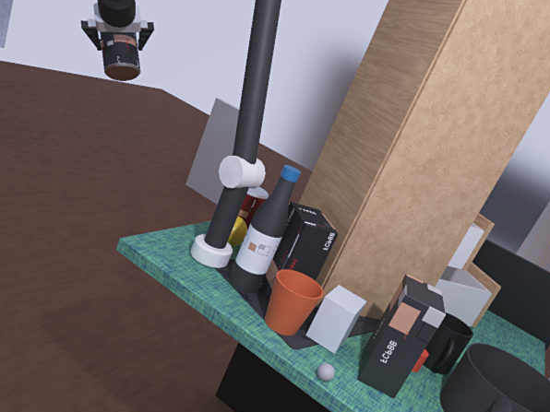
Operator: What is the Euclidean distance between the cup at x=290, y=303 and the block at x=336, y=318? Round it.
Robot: 8 centimetres
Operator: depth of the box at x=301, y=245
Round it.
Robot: 79 centimetres
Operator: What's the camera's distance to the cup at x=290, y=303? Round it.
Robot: 74 centimetres
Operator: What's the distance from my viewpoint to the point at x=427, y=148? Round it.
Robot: 82 centimetres
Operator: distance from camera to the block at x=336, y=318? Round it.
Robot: 77 centimetres
